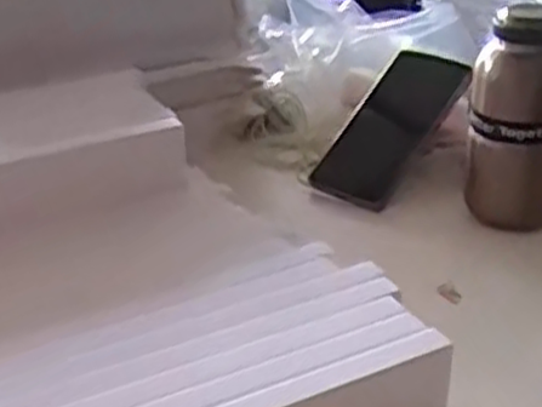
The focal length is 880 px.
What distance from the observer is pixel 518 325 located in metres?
0.573

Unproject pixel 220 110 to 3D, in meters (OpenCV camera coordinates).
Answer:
(-0.046, -0.083, 0.791)

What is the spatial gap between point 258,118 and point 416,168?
167mm

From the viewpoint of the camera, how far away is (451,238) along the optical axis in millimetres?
680

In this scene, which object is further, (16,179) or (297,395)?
(16,179)

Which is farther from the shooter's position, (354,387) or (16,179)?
(16,179)

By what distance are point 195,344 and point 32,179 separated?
0.612 ft

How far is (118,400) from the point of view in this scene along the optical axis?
0.448 m

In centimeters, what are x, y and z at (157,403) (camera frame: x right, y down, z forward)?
(-5.8, 10.2, 44.7)

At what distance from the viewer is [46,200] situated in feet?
1.978

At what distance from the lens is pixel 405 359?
1.534ft

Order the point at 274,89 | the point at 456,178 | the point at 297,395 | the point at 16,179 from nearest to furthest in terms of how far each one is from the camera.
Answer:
1. the point at 297,395
2. the point at 16,179
3. the point at 456,178
4. the point at 274,89

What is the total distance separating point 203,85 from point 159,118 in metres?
0.142

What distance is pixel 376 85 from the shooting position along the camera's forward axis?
2.551 ft

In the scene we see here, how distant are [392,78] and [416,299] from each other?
0.805 feet

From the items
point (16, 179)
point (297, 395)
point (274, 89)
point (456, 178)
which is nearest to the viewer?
point (297, 395)

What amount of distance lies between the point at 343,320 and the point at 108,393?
0.139 m

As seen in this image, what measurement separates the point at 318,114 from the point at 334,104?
20 mm

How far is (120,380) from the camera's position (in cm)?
46.1

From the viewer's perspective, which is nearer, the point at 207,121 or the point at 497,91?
the point at 497,91

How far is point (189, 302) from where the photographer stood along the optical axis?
0.527m

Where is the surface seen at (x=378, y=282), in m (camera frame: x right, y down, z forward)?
(0.065, 0.048, 0.528)

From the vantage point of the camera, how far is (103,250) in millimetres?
604
